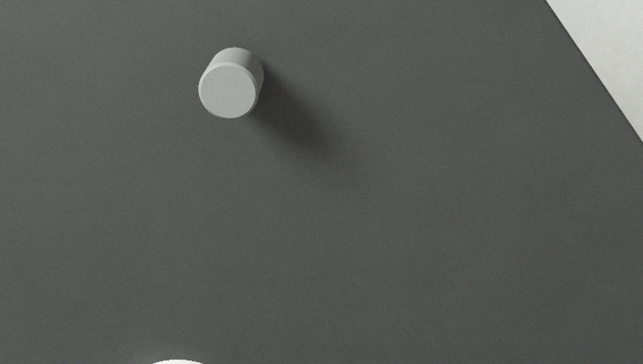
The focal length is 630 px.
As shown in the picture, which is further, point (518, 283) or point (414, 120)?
point (518, 283)

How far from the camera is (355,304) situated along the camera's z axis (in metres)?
0.44

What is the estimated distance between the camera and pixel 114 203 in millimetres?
403

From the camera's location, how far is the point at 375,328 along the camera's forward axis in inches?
17.52

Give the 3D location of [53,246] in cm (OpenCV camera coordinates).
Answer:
(-17.7, 4.3, 41.6)

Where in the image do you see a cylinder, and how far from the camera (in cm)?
(231, 84), 33.1 cm

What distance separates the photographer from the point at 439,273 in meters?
0.42

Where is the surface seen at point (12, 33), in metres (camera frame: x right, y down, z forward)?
(-0.174, -0.084, 0.356)

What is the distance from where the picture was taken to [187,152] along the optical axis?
387 millimetres

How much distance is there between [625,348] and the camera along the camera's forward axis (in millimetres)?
453

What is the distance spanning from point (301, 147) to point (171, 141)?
0.261ft

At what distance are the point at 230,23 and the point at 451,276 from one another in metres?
0.22

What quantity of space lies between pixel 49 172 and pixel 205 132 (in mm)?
103

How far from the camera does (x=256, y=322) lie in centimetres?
44.3

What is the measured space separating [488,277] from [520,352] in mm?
71

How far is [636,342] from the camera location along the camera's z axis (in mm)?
450
